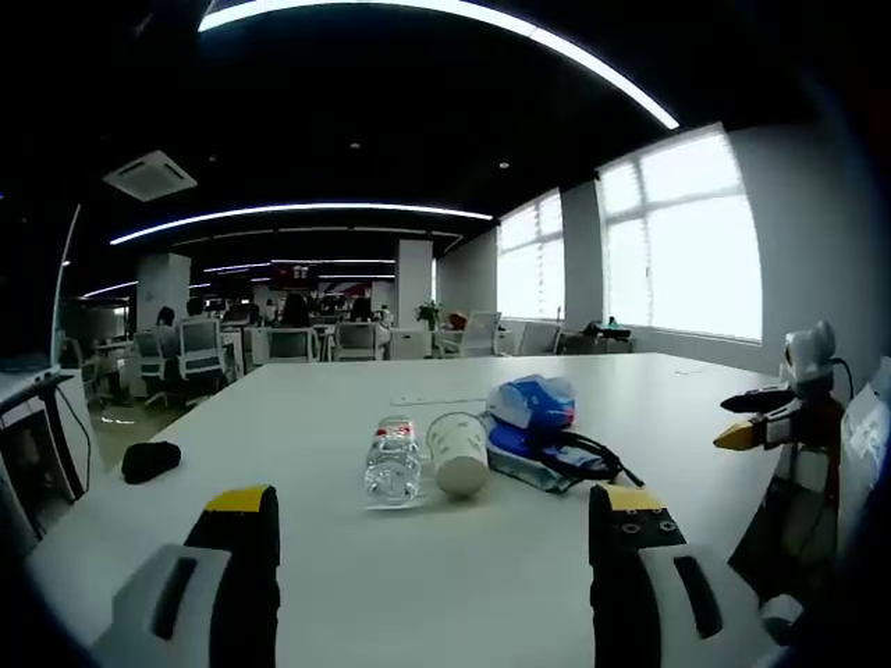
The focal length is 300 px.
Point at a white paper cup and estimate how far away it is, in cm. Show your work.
Position in the image: (455, 434)
Opposite edges: (432, 455), (487, 453)
Span in pixels = √((487 - 432)² + (455 - 453)²) = 55 px
Actual span ≈ 5.6 cm
Depth = focal length · actual span / span in pixels = 300 · 5.6 / 55 = 30.5 cm
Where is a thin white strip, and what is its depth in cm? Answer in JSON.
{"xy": [320, 205], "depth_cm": 347.7}
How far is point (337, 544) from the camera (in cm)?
20.2
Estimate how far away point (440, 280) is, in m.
5.32
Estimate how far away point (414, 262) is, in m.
5.04
